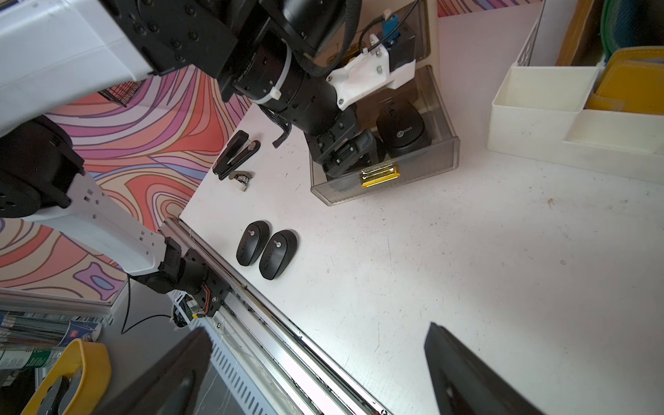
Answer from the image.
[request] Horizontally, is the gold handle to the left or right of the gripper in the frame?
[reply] Right.
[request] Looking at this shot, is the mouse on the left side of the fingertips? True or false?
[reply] True.
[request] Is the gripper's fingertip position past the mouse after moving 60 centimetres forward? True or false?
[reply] True.
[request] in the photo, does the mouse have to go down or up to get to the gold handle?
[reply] Up.
